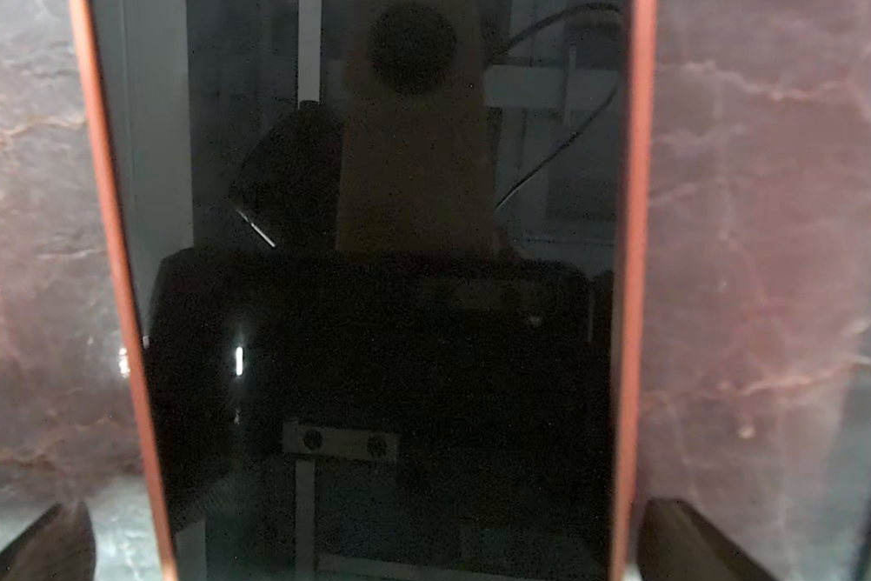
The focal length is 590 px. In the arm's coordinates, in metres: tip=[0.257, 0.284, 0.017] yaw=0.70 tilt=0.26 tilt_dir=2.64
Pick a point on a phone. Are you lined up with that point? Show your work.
Phone: pixel (364, 7)
Spot straight below the gripper: (360, 540)
Offset right in the picture ≈ 0.001 m
Offset up in the picture ≈ 0.077 m
Picture right, in the arm's axes = (cos(yaw), sin(yaw)) = (cos(0.70), sin(0.70)) = (0.765, 0.644)
Picture up, in the arm's axes = (-sin(yaw), cos(yaw)) = (-0.644, 0.765)
Move = offset right * picture right + offset up * picture up = 0.001 * (0.765, 0.644) + 0.077 * (-0.644, 0.765) = (-0.049, 0.060) m
Goal = tip + move = (0.257, 0.284) + (-0.049, 0.060) = (0.208, 0.344) m
Length of the move = sqrt((-0.049)^2 + 0.060^2) = 0.077 m
Lined up (within 0.02 m)? 0.077 >= 0.02, so no
